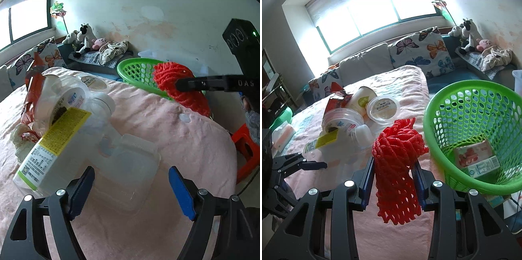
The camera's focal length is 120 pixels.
Q: Looking at this photo, what's the depth of the sleeve at (173, 78)? Answer in inches. Use a full sentence.
A: The z-distance from the camera to the sleeve at (173, 78) is 5.9 inches.
Q: The surface at (205, 171) closer than 2 inches to the lens?
A: no
Q: Answer this for the image: the surface at (184, 183) closer to the camera than the yellow label at (61, 135)?
A: yes
Q: What is the true 3D distance from the yellow label at (61, 135) to the sleeve at (173, 78)? Answer in inches. Use a full sentence.
A: A straight line from the yellow label at (61, 135) to the sleeve at (173, 78) would be 6.0 inches long.
Q: i need the depth for the surface at (178, 117)
Answer in inches. Tell me briefly.
A: The surface at (178, 117) sits 8.0 inches from the camera.
